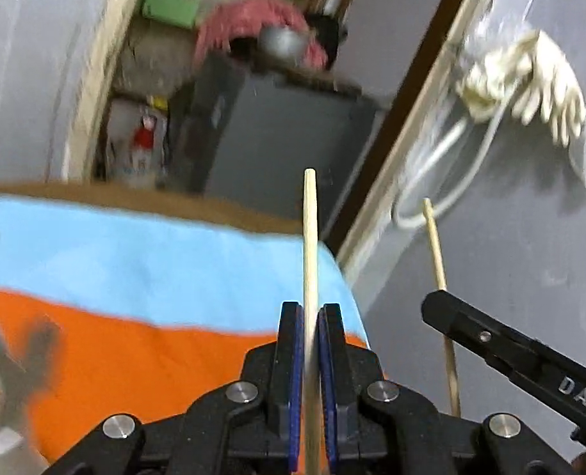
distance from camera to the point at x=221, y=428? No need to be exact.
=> 0.07 m.
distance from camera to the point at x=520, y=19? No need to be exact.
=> 0.74 m.
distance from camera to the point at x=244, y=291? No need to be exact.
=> 0.43 m.
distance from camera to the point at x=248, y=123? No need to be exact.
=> 1.11 m.
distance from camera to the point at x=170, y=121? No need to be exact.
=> 1.68 m.
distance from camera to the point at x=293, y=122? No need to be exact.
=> 1.16 m.
